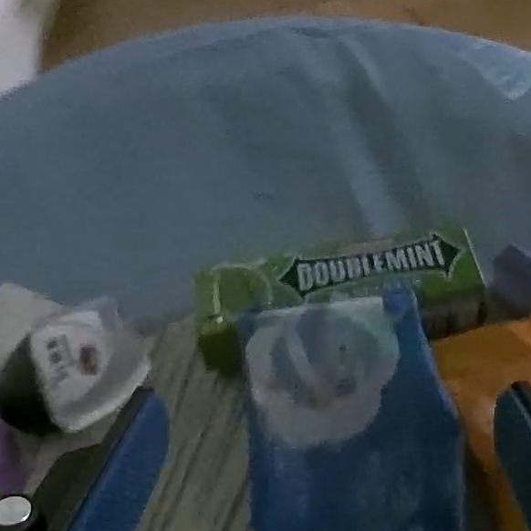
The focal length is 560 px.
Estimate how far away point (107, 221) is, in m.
0.199
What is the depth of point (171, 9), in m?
1.425
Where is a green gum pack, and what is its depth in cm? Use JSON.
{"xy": [349, 279], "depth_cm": 15.4}
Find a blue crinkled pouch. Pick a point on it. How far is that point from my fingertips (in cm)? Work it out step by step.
Where the fingertips would meet: pixel (328, 414), depth ≈ 12.9 cm
Blue crinkled pouch: pixel (359, 473), depth ≈ 11.6 cm
Forward = object depth − fingertip depth = 11.6 − 12.9 = -1.3 cm
Right of the fingertips ≈ 0.7 cm
Down from the fingertips ≈ 1.0 cm
Total distance = √(forward² + right² + down²) = √((-1.3)² + 0.7² + 1.0²) = 1.8 cm
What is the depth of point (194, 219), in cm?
19.5
